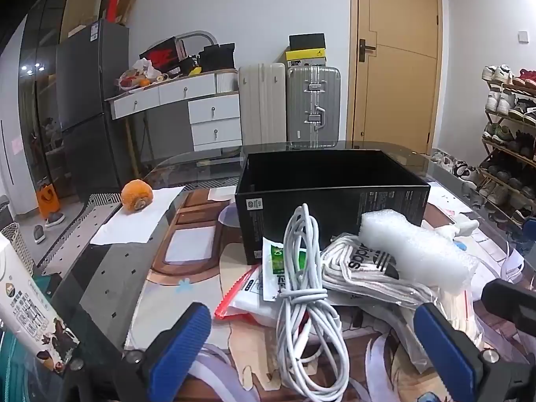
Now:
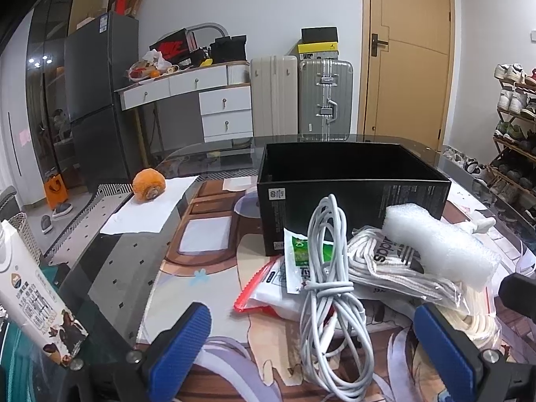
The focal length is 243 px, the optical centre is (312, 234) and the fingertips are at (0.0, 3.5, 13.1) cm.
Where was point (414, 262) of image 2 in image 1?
[390, 268]
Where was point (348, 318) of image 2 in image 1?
[322, 324]
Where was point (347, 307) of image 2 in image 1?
[320, 313]
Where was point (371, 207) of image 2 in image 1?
[350, 214]
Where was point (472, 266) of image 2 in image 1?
[447, 271]
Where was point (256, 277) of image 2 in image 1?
[236, 285]
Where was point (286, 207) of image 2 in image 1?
[264, 216]
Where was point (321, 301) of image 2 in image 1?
[295, 308]
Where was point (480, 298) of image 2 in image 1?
[459, 303]
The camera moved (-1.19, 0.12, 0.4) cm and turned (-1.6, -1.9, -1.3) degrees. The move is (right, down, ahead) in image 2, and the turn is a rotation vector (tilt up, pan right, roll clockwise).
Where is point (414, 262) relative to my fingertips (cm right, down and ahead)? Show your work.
Same point in image 1: (390, 268)
Lens distortion: too large to triangulate
Depth ≈ 15.5 cm
Right of the camera ≈ 7.0 cm
Down from the camera ≈ 1.9 cm
Offset = (right, down, depth) − fingertips = (7.0, 1.9, 15.5) − (0.0, 3.5, 13.1) = (7.0, -1.6, 2.4) cm
Between the fingers? no
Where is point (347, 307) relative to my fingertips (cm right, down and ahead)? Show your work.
Same point in image 1: (320, 313)
Lens distortion: small
Without the rotation = (320, 313) rotated by (1.6, 1.9, 1.3) degrees = (326, 306)
Parallax in x = 326 − 347 = -21 px
Pixels from centre = 326 − 312 = 14 px
Depth = (focal length × move right − pixels from centre × move ahead) / parallax = (243 × (-1.19) − 14 × 0.4) / (-21) = (-289.17 − 5.6) / (-21) = -294.77 / (-21) = 14.0 cm
Right of the camera ≈ 2.1 cm
Down from the camera ≈ 4.4 cm
Offset = (right, down, depth) − fingertips = (2.1, 4.4, 14.0) − (0.0, 3.5, 13.1) = (2.1, 0.9, 0.9) cm
Between the fingers? maybe
